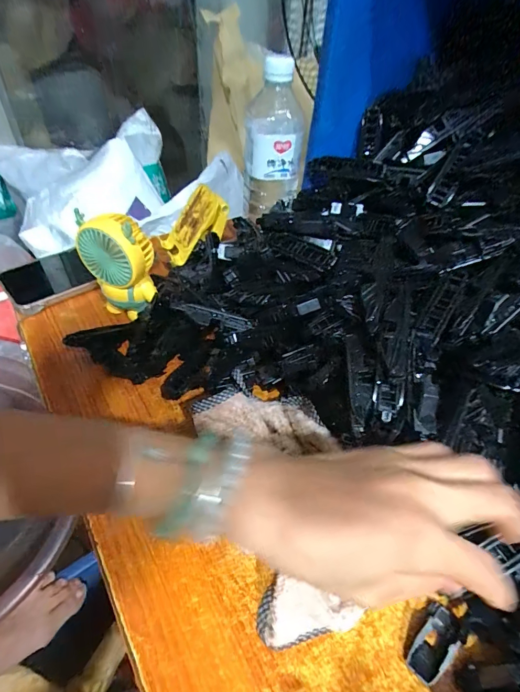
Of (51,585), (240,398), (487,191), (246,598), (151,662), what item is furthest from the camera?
(51,585)

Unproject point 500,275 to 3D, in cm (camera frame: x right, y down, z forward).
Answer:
(18.6, -5.5, 28.9)

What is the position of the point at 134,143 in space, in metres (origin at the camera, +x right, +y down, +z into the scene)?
(-0.335, -0.542, 0.997)

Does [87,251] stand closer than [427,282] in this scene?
No

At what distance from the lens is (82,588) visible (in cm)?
48.1

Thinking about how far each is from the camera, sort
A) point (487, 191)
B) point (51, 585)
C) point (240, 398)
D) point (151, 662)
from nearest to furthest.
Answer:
point (151, 662), point (240, 398), point (487, 191), point (51, 585)

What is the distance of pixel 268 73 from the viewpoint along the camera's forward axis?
1.280ft

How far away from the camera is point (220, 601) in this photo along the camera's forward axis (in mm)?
231

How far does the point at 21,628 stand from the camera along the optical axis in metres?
0.424

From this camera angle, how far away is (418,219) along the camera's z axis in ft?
1.072

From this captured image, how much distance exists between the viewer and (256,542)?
169 millimetres

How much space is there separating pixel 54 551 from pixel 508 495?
467 millimetres

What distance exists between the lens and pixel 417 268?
298mm

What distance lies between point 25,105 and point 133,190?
22.77 inches

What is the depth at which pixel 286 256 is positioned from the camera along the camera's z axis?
13.59 inches

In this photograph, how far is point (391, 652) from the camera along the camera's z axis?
0.219 meters

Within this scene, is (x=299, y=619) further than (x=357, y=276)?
No

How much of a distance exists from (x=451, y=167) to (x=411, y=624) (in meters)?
0.352

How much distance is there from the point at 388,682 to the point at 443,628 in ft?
0.150

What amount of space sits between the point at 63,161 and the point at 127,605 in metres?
1.039

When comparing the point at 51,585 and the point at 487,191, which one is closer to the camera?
the point at 487,191

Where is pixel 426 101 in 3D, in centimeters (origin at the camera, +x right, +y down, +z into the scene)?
(17.1, -25.0, 38.2)

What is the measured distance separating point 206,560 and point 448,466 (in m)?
0.164
